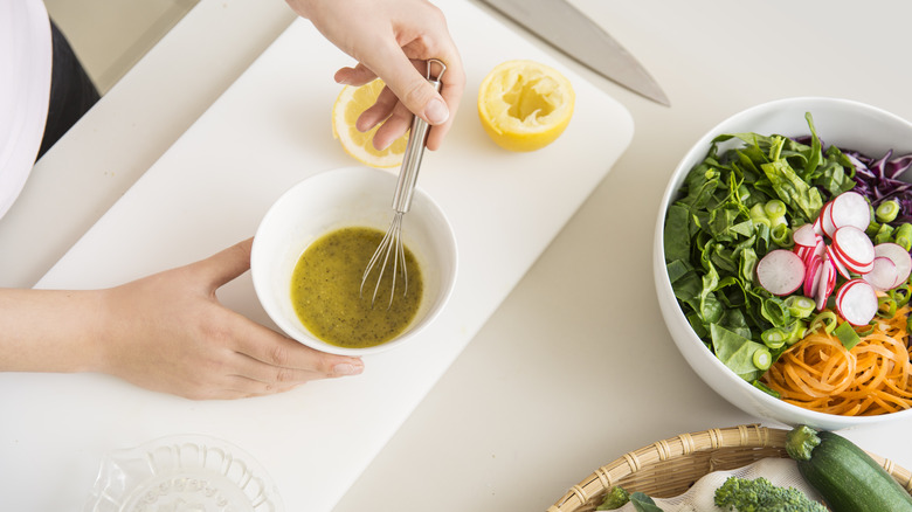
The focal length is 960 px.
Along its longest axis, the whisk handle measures 9.3cm.
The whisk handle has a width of 1.1cm.
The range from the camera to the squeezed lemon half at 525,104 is 69.1cm.
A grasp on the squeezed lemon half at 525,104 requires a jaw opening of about 6.3cm.
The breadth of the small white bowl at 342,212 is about 12.7cm.
